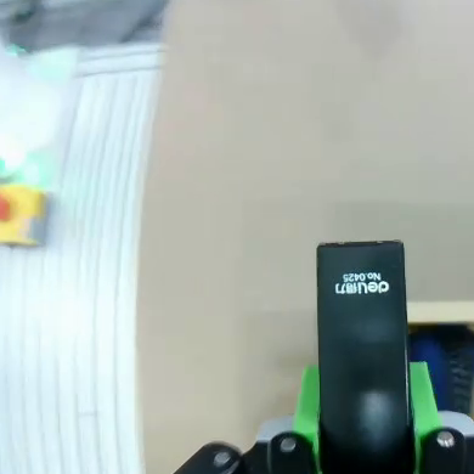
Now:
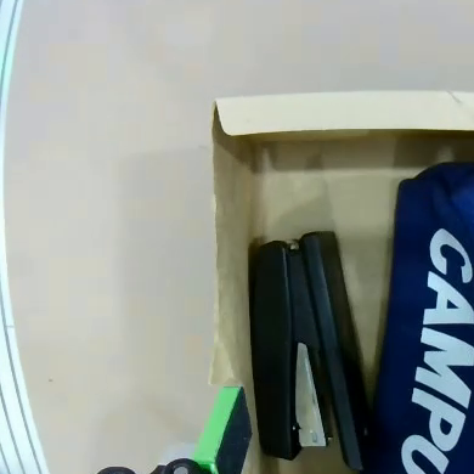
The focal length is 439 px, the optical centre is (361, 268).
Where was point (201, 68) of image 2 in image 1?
[293, 258]
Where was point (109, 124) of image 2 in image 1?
[228, 286]
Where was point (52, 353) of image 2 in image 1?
[170, 436]
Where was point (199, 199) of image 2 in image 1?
[292, 342]
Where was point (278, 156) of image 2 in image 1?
hidden
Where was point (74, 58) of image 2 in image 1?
[197, 232]
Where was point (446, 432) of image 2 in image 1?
hidden
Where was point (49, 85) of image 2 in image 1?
[176, 248]
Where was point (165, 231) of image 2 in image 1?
[268, 360]
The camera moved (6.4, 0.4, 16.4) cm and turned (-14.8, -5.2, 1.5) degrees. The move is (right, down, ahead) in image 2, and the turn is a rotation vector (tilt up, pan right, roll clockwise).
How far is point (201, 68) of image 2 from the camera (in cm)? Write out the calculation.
Match in image 1: (293, 258)
Lens distortion: too large to triangulate
Depth: about 22.2 cm
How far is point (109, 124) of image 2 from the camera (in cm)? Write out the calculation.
Match in image 1: (228, 286)
Lens distortion: too large to triangulate
Depth: about 22.2 cm
